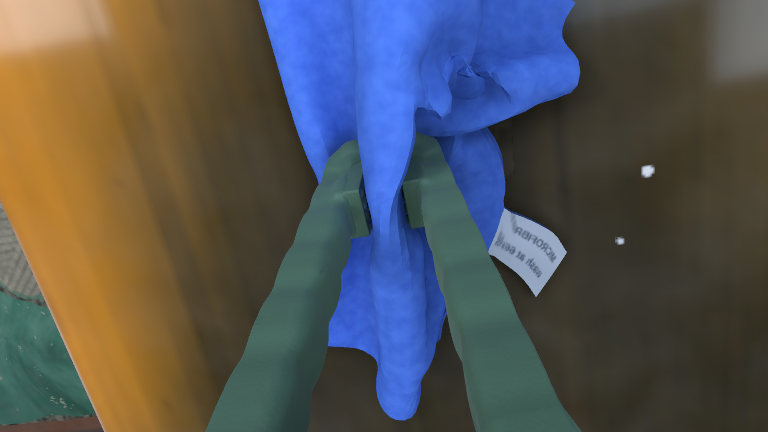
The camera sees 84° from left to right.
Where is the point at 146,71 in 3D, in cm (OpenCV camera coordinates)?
(-9.8, -6.0, 17.7)

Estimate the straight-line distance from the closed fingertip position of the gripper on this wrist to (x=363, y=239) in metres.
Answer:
0.032

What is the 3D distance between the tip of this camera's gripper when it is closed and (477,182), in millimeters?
38

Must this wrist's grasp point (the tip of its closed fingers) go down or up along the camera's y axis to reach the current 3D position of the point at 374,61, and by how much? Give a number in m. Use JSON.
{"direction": "up", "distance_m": 0.023}

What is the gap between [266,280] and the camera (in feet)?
0.660

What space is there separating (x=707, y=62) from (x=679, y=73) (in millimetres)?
10

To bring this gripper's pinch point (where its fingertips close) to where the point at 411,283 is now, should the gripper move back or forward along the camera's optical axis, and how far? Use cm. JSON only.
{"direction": "back", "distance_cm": 2.7}

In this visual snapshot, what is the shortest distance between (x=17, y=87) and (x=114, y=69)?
0.045 metres

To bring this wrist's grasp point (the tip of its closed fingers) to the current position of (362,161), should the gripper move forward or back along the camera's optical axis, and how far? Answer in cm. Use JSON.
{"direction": "back", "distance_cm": 3.8}

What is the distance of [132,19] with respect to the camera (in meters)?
0.172

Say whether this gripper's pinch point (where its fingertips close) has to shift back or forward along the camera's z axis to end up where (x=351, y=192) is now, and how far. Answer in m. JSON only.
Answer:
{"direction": "back", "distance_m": 0.035}

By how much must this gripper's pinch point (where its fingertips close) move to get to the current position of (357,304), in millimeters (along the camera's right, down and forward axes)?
(-13, 60, 22)

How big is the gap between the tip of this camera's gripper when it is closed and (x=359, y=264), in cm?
4.5

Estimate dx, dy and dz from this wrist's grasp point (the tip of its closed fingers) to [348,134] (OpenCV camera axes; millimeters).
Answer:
(-15, -13, -2)

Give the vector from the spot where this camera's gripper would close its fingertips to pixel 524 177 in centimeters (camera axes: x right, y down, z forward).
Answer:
(5.8, 0.3, 0.8)

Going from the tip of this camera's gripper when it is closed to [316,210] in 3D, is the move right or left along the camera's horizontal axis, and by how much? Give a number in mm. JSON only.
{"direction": "left", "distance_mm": 22}

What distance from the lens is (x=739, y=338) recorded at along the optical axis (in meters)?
0.196

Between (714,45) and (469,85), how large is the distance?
97 millimetres

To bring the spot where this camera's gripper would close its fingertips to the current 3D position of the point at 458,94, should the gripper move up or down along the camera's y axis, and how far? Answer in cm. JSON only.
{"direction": "up", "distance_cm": 2.5}

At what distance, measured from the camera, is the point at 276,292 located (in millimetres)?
101
